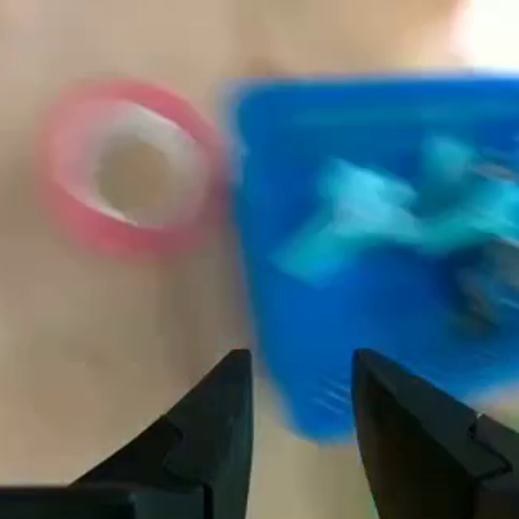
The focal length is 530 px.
> Viewing the camera frame correctly, on which side of the gripper is the pink tape roll, left or right?
left
> Which half of the picture would contain the part of the blue basket at <358, 120>, right or left, after a flip that keeps the top and bottom edges where they are?
left
> Hit the blue basket at <358, 120> sideways toward the farthest side edge of the frame. Which way is that, right or left?
left
